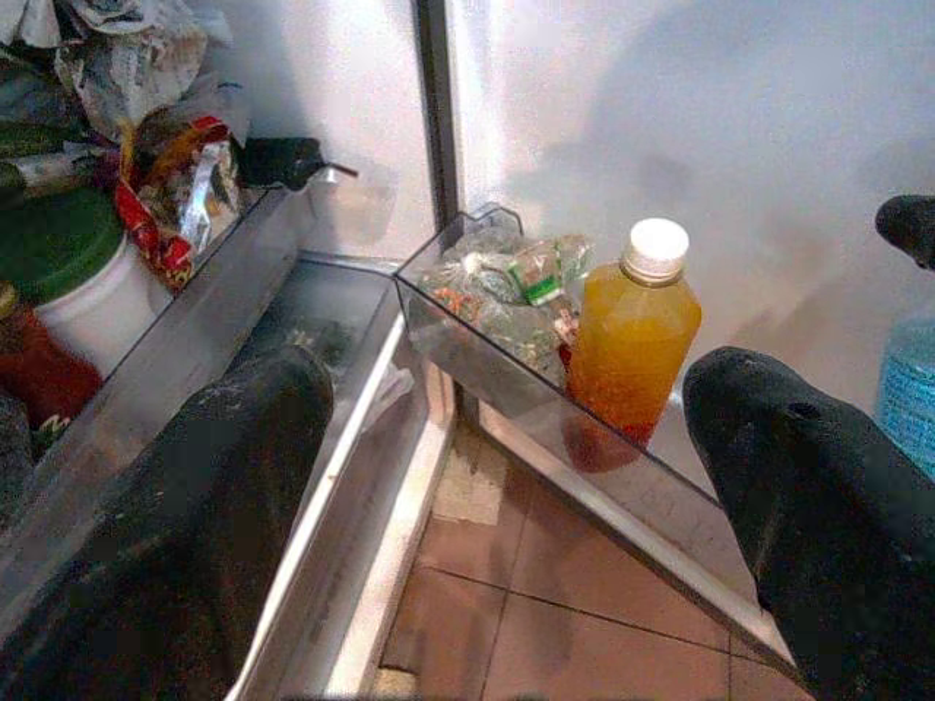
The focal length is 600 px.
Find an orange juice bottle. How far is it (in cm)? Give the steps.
Pixel: (640, 313)
Endpoints: (583, 302), (688, 347)
Size in the image = sqrt((688 - 583)^2 + (347 - 302)^2) = 114 px
Physical size: about 5.8 cm
Depth = focal length * physical size / size in the image = 600 * 5.8 / 114 = 30.5 cm
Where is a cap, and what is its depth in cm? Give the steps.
Pixel: (658, 244)
Endpoints: (647, 281), (664, 219)
Size in the image = sqrt((664 - 647)^2 + (281 - 219)^2) = 64 px
Physical size: about 3.0 cm
Depth = focal length * physical size / size in the image = 600 * 3.0 / 64 = 28.1 cm
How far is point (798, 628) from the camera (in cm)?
7.2
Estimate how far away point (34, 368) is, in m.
0.342
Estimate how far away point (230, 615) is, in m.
0.068
